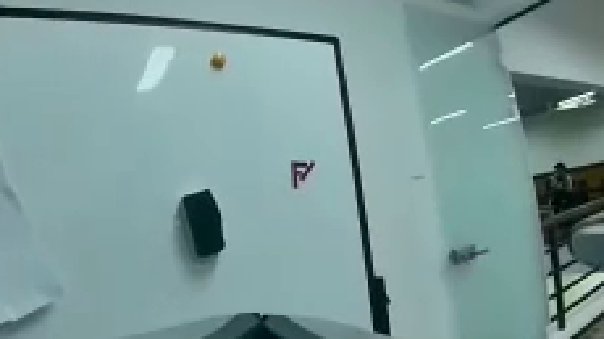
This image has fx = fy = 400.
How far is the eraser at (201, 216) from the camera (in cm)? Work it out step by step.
Real size ≈ 11.7 cm
Endpoints: (193, 193), (214, 255)
Size in pixels = √((214 - 193)² + (255 - 193)²) = 65 px
Distance from the camera = focal length · real size / size in pixels = 400 · 11.7 / 65 = 72.0 cm
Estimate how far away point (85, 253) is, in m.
0.618
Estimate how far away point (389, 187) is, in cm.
179.8
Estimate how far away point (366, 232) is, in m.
0.864
